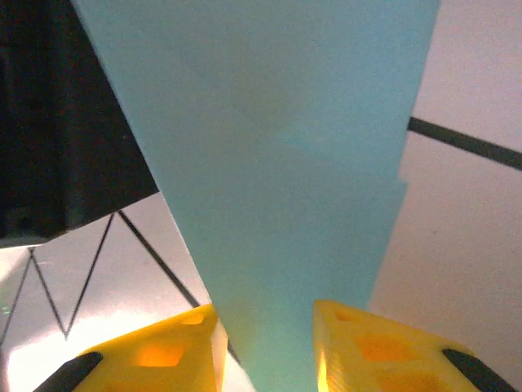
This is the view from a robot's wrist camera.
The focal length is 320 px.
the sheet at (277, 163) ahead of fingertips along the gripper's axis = 4 cm
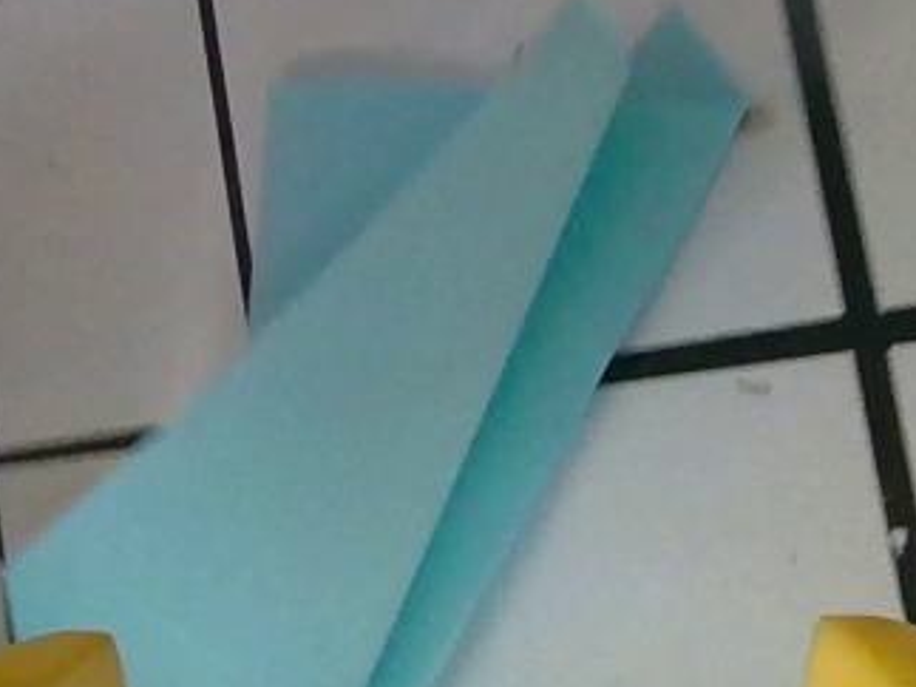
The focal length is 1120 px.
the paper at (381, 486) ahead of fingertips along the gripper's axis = 6 cm
